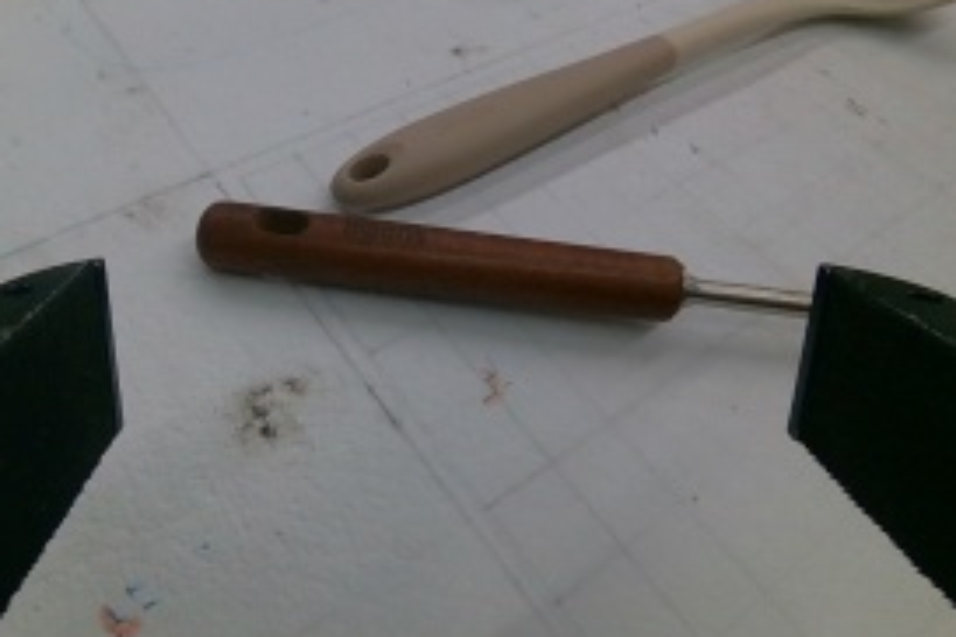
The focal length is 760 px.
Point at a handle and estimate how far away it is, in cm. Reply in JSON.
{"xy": [344, 250], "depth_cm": 19.7}
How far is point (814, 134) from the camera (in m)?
0.264
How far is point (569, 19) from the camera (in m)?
0.296
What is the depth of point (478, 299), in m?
0.201
